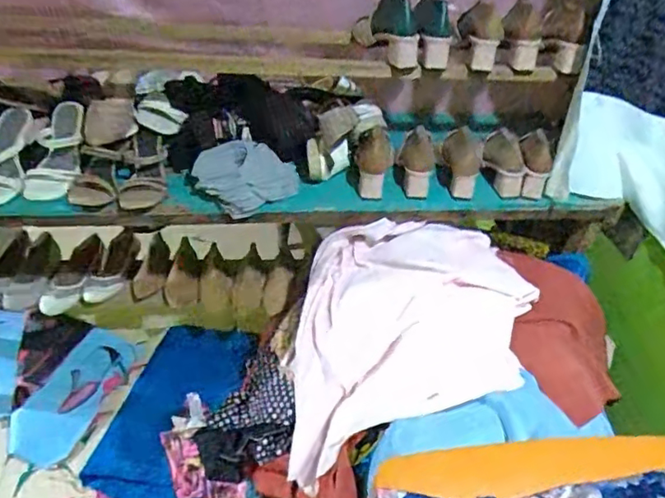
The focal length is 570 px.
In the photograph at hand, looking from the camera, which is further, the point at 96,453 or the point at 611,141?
the point at 96,453

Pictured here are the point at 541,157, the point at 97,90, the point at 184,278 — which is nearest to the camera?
the point at 541,157

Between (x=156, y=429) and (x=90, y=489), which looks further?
(x=156, y=429)

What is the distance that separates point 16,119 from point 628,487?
3.999ft

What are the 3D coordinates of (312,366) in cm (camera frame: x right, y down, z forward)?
(-3.9, 23.0, 113.0)

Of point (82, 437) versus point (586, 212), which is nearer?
point (586, 212)

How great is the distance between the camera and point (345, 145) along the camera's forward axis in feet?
3.94

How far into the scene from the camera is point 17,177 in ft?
3.62

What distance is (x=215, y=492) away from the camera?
1274mm

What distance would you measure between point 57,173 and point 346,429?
2.415 ft

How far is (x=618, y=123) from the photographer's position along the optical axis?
3.877 ft

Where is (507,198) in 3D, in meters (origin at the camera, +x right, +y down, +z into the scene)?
(0.368, -0.107, 1.191)

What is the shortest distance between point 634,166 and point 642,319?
0.35 meters

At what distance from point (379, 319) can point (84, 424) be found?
2.746 ft

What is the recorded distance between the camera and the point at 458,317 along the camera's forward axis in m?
0.94

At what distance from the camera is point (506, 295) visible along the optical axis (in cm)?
98.5

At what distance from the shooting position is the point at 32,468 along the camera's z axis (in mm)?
1313

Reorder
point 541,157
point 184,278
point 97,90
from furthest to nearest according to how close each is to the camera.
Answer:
point 184,278, point 97,90, point 541,157

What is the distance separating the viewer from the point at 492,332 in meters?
0.90

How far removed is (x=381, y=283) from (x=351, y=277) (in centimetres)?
9.4

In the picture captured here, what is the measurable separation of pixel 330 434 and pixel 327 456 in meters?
0.04

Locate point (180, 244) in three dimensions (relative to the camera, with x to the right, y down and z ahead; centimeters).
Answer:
(-41.4, -1.3, 158.7)

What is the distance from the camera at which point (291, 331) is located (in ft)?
4.04
